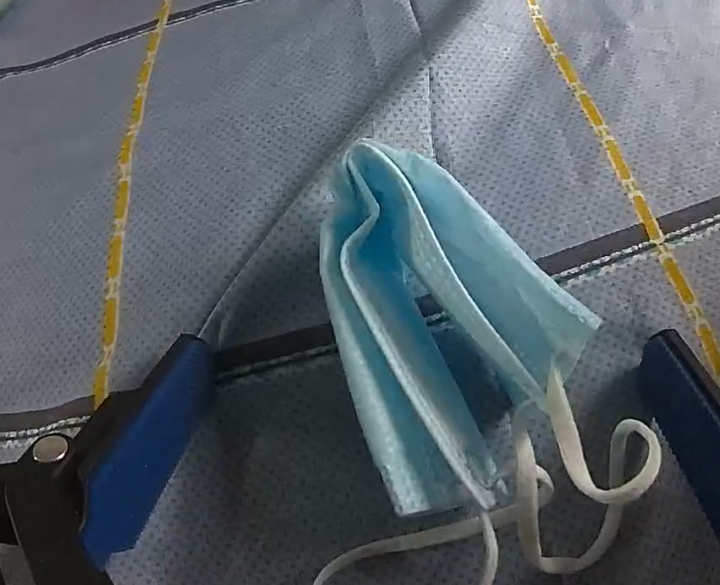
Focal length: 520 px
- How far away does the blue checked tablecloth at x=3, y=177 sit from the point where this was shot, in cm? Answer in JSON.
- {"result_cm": 16.3}
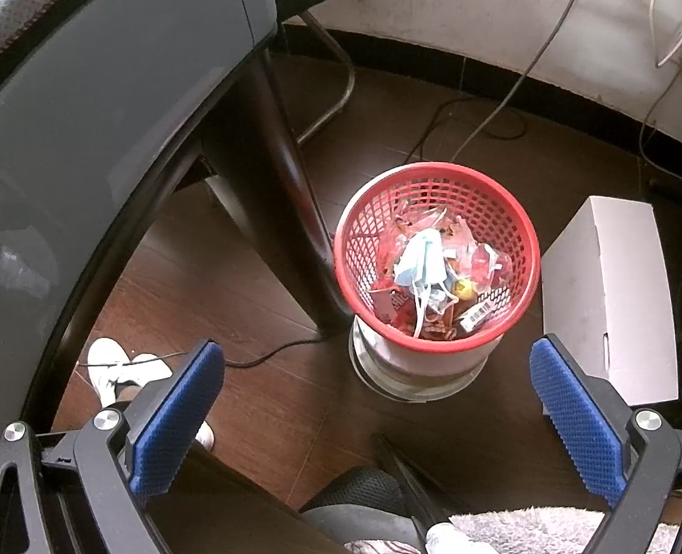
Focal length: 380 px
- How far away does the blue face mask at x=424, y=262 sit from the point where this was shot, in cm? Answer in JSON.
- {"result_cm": 39.3}
